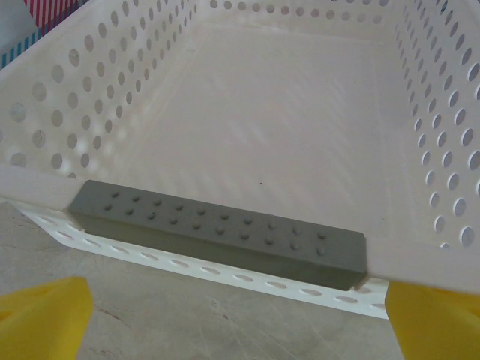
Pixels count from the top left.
What's the sideways correction so the jaws line up with the white basket at (327, 112)? A rough figure will do. -> The off-center distance of the white basket at (327, 112) from the gripper centerline is 3in to the right.
Robot, how far forward along the gripper's pointing direction is the white basket at (327, 112) from your fingertips? A rough figure will do. -> The axial distance from the jaws to the white basket at (327, 112) is 6in.
Which way in the onboard image, up or down, gets the tool pointing at the white basket at (327, 112)? -> In this camera frame, the fingers aim at the white basket at (327, 112) once they move up.
